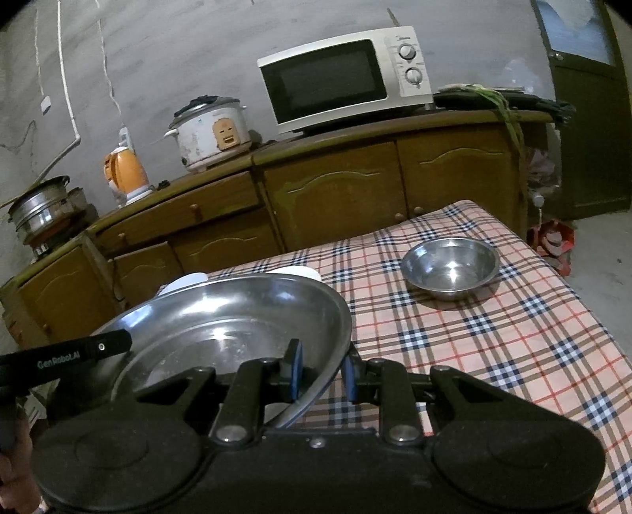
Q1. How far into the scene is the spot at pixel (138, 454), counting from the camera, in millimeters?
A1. ~43 mm

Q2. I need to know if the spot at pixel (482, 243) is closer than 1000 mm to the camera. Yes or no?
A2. Yes

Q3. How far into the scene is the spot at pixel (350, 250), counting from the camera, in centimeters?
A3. ~66.0 cm

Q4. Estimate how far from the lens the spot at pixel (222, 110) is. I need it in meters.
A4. ~0.861 m

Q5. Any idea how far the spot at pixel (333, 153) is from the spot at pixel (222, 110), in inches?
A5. ~18.0 in

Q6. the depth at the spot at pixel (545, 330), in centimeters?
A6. ~31.7 cm

